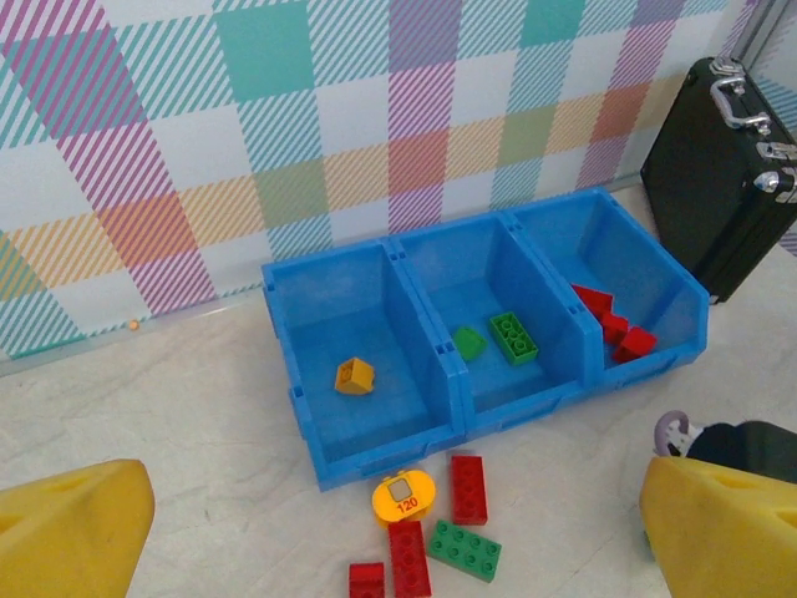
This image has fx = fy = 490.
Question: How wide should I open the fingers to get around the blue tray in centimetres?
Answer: approx. 25.1 cm

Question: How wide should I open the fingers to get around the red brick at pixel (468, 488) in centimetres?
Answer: approx. 3.4 cm

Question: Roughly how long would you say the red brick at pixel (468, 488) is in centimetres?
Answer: approx. 6.7 cm

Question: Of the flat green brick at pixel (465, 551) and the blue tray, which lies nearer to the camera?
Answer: the flat green brick

